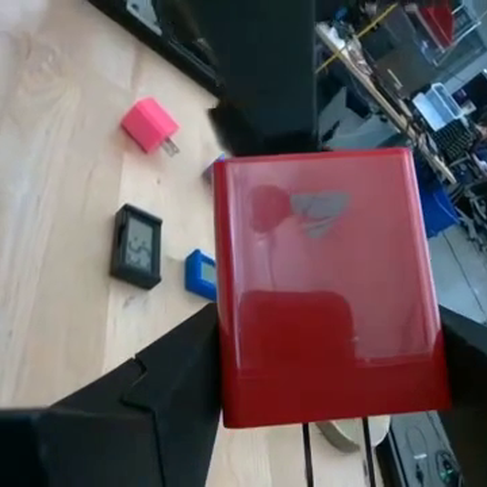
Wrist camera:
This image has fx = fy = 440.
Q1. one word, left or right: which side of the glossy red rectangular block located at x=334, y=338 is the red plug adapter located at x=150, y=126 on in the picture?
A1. Left

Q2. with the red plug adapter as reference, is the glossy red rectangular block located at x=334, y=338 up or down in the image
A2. Down

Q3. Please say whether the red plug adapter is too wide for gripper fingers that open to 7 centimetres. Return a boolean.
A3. False

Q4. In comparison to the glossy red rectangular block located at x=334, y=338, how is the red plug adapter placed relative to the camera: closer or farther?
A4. Farther

